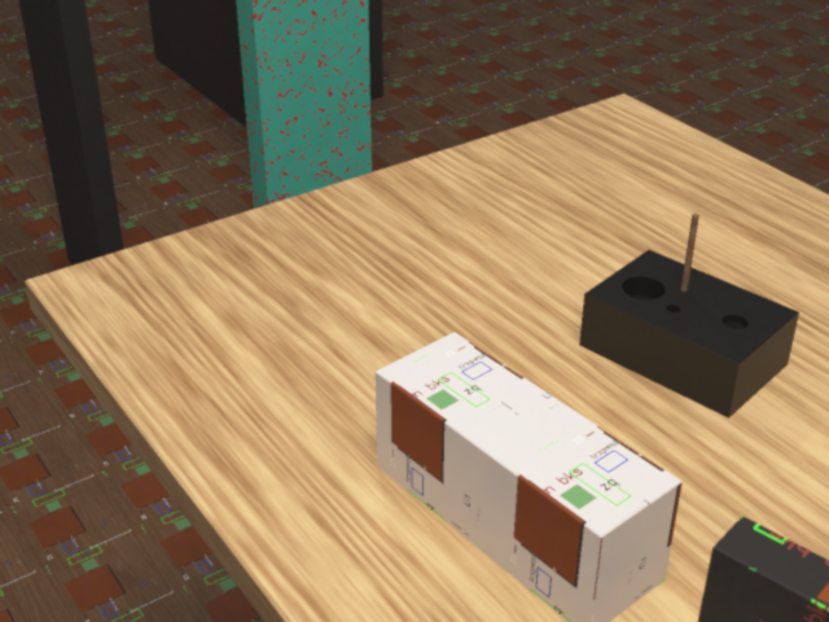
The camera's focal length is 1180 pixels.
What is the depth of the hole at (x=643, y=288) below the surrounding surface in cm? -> 1.6
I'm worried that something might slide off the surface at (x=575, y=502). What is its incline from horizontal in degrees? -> 0
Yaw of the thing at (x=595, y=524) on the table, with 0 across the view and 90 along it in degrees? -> 50
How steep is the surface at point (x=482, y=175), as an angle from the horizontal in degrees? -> 0
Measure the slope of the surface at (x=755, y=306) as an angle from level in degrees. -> 0
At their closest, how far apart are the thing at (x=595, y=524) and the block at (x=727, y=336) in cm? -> 13.0
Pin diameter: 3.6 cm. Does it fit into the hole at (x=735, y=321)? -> no
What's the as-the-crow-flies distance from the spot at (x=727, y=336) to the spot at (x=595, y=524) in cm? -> 23.9
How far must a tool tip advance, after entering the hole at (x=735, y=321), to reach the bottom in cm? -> 0.6
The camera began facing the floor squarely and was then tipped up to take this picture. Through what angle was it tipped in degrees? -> 56
